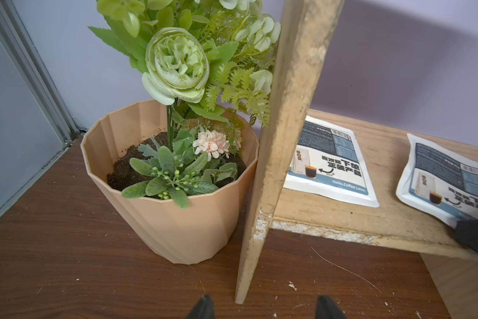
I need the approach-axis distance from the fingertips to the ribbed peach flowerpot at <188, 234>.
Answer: Roughly 13.2 cm ahead of the tips.
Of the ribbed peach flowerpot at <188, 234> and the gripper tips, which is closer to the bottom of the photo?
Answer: The gripper tips are closer to the bottom edge than the ribbed peach flowerpot at <188, 234>.
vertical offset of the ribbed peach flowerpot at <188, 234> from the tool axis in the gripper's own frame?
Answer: It's 7.4 cm down in the gripper's frame.
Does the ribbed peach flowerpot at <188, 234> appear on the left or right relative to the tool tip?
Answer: It's left for the ribbed peach flowerpot at <188, 234>.
